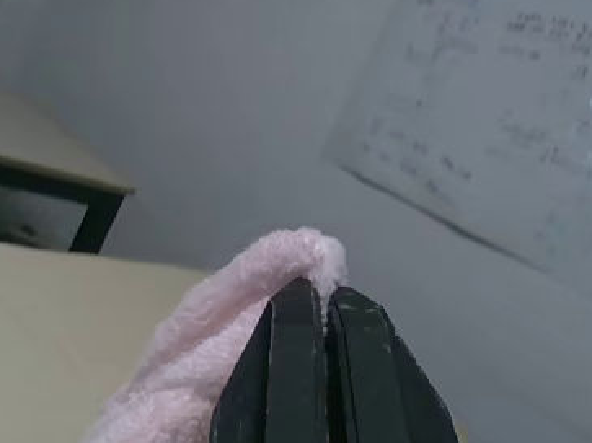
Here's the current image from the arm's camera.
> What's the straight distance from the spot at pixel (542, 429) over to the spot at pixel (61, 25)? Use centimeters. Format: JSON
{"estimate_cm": 187.5}
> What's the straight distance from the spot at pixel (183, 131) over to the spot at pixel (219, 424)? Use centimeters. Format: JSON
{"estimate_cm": 178.1}
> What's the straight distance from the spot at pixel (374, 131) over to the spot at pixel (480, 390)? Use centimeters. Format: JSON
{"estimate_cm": 61.7}
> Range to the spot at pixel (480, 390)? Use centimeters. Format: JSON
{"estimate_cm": 132.3}
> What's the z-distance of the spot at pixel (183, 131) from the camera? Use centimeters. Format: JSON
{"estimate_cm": 181.6}
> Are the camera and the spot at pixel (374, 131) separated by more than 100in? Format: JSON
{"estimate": false}
